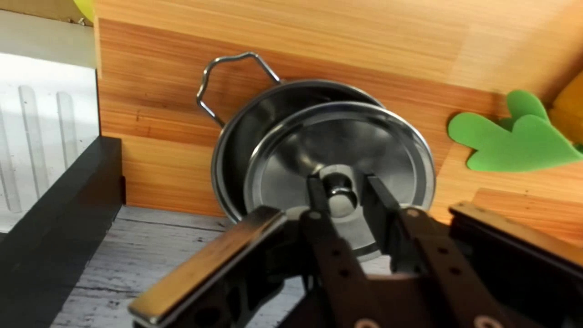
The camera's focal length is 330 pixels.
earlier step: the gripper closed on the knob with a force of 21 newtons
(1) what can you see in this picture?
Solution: a metal pot with a lid, a green leaf-like shape, a wooden surface, a white ridged panel with a dark edge, and black gripper fingers.
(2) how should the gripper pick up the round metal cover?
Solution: close the fingers gently around the knob in the middle and lift it straight up.
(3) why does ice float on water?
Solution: ice is less dense than liquid water because water expands as it freezes.
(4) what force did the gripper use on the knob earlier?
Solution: 21 newtons
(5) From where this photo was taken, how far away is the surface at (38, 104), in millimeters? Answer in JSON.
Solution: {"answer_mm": 183}
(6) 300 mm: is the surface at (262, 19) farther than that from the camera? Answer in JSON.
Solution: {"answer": false}
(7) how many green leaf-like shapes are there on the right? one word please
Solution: one
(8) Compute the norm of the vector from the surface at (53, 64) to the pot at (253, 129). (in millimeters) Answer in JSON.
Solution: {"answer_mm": 110}
